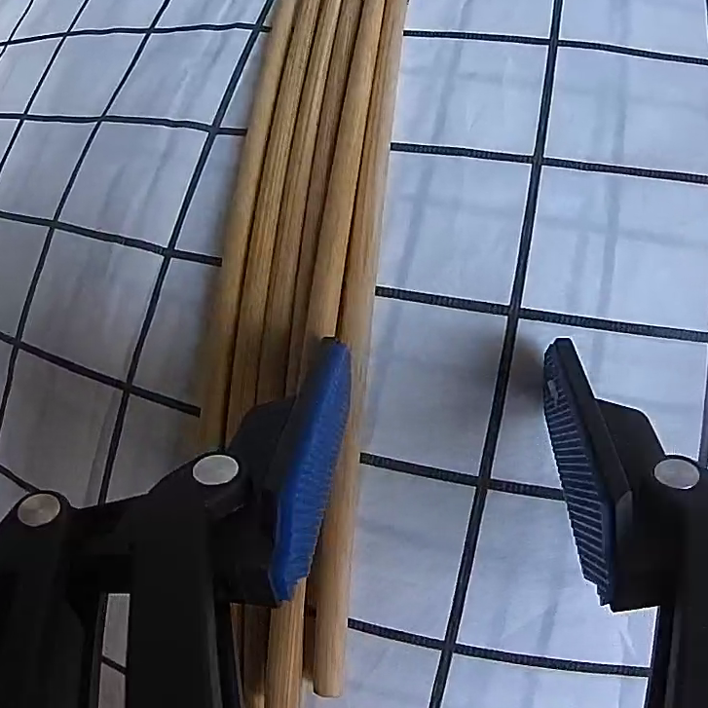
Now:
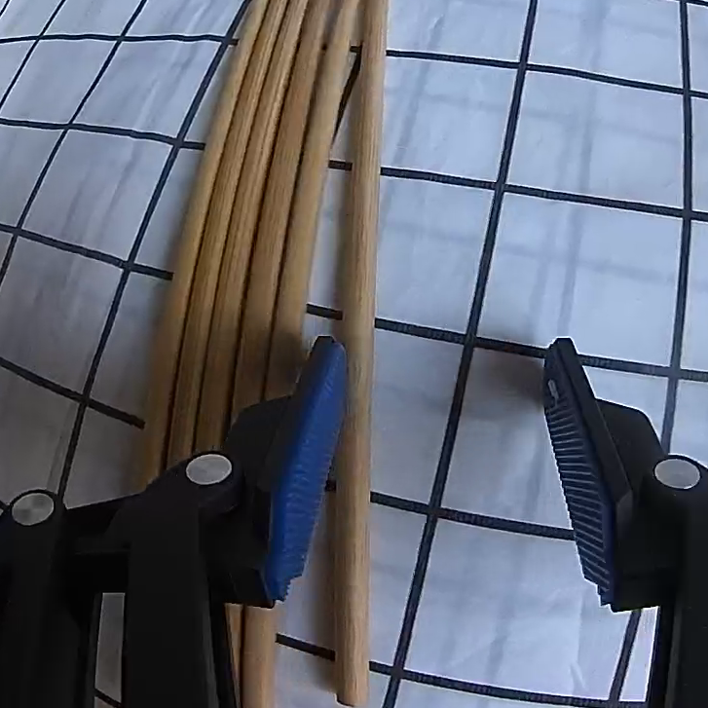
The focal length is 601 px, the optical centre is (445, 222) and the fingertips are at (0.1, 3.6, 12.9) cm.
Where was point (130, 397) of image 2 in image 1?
[176, 383]
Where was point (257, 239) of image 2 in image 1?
[306, 220]
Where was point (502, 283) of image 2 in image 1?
[544, 254]
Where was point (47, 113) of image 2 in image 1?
[78, 107]
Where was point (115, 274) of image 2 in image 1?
[156, 261]
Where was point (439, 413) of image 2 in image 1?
[483, 384]
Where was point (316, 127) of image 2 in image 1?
[350, 110]
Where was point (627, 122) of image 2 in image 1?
[659, 94]
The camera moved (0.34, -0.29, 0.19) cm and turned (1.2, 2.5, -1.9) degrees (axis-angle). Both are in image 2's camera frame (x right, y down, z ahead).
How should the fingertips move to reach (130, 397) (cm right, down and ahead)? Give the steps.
Match in image 1: (176, 383)
Lens distortion: too large to triangulate
Depth: about 13.3 cm
Right of the camera: about -8.0 cm
Down from the camera: about 4.5 cm
From the fingertips = (right, down, depth) - fingertips = (-8.0, 4.5, 13.3) - (0.1, 3.6, 12.9) = (-8.1, 0.9, 0.4) cm
Between the fingers? no
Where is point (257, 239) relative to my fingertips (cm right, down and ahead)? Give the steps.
Match in image 1: (306, 220)
Lens distortion: too large to triangulate
Depth: about 14.5 cm
Right of the camera: about -4.7 cm
Down from the camera: about 0.4 cm
From the fingertips = (right, down, depth) - fingertips = (-4.7, 0.4, 14.5) - (0.1, 3.6, 12.9) = (-4.8, -3.2, 1.6) cm
Between the fingers? no
